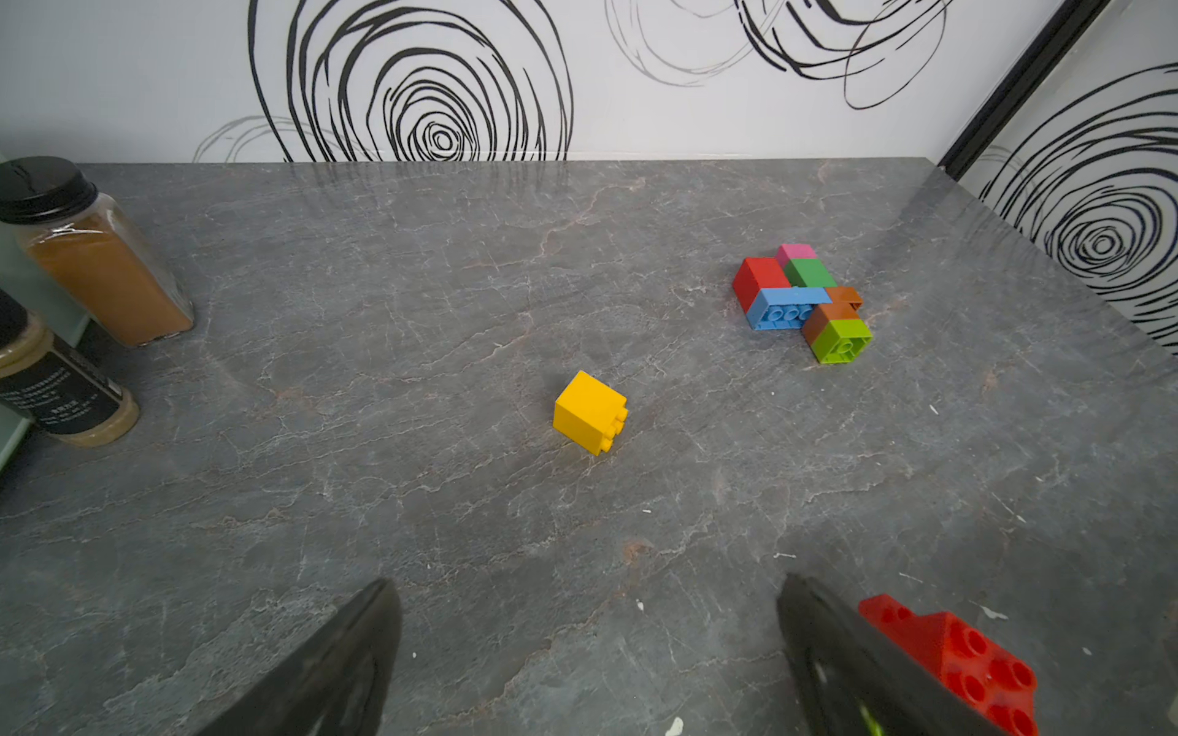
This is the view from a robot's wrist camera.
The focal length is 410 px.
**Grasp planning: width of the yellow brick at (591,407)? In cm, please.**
4.6 cm

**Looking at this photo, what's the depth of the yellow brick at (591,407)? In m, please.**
0.274 m

